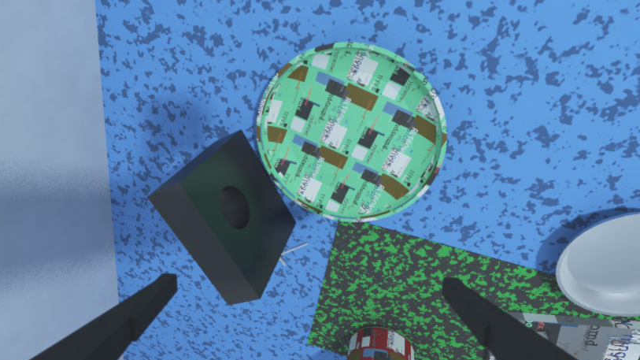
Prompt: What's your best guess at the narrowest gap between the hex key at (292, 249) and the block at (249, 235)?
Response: 2.4 centimetres

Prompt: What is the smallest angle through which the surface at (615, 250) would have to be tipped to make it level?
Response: 0 degrees

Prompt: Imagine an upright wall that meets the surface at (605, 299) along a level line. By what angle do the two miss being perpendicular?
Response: 51 degrees

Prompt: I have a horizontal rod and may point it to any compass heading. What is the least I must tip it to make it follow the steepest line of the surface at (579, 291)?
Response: 51 degrees

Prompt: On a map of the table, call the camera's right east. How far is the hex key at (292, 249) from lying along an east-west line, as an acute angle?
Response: 34 degrees

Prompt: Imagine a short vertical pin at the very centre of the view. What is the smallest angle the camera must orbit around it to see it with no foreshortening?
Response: 59 degrees

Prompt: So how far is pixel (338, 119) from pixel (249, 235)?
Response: 11.9 centimetres

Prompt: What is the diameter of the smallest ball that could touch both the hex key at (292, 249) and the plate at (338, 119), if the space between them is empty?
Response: 5.5 centimetres

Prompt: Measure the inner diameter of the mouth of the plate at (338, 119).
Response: 14.4 centimetres

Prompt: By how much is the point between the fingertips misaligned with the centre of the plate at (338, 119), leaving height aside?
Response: 1.4 centimetres

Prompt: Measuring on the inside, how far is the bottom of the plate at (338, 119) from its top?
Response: 1.7 centimetres

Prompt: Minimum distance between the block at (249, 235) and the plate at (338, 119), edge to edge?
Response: 1.4 centimetres

